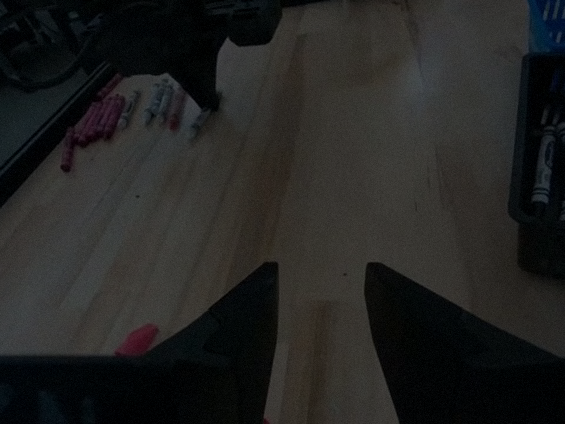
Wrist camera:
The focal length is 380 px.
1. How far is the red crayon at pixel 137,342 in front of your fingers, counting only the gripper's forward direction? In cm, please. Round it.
8 centimetres
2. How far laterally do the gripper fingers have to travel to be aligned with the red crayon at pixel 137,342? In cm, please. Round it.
left by 10 centimetres
